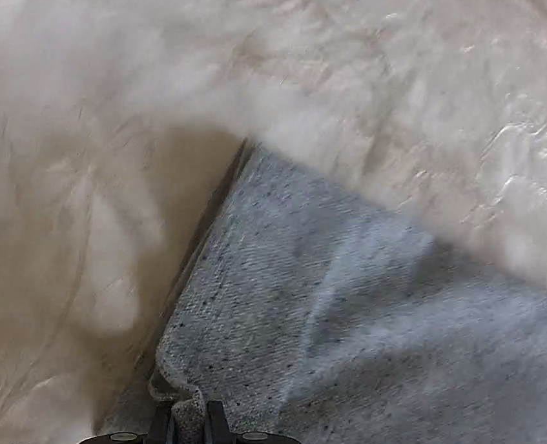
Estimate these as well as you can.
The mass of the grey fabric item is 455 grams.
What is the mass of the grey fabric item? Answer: The mass of the grey fabric item is 455 grams.
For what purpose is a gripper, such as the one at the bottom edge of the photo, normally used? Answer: It is normally used to grasp, hold and move objects.
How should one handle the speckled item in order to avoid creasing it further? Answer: Lift it gently and smooth it flat.
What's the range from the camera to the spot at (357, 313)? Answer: about 16.1 cm
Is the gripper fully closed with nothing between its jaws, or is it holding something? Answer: Closed on a piece of fabric.
